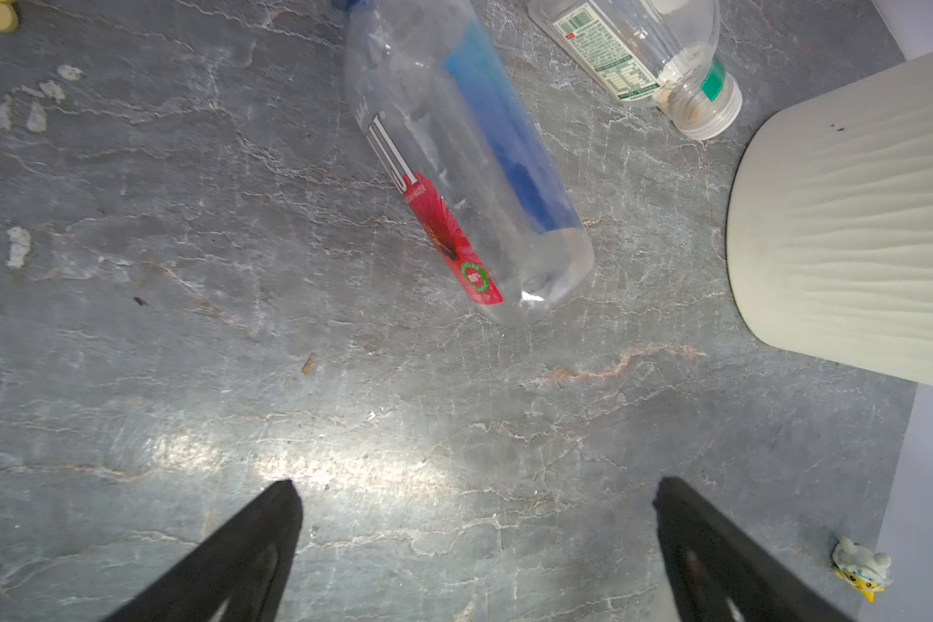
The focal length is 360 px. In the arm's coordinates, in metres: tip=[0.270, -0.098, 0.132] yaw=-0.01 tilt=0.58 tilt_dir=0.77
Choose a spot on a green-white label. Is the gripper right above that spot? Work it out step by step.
Green-white label: at (607, 54)
Spot straight below the gripper: (374, 380)
Offset right in the image ~ 0.129 m
Offset up in the image ~ 0.176 m
Image right, in the arm's axes = (cos(yaw), sin(yaw)) = (cos(-0.01), sin(-0.01)) = (1.000, -0.010)
Image up, in the arm's axes = (-sin(yaw), cos(yaw)) = (0.010, 1.000)
Move = offset right * image right + offset up * image up = 0.129 * (1.000, -0.010) + 0.176 * (0.010, 1.000) = (0.131, 0.175) m
Target = tip + move = (0.270, -0.098) + (0.131, 0.175) = (0.401, 0.077) m
Distance to move = sqrt(0.131**2 + 0.175**2) = 0.219 m
Lined up (within 0.02 m)? 0.219 >= 0.02, so no
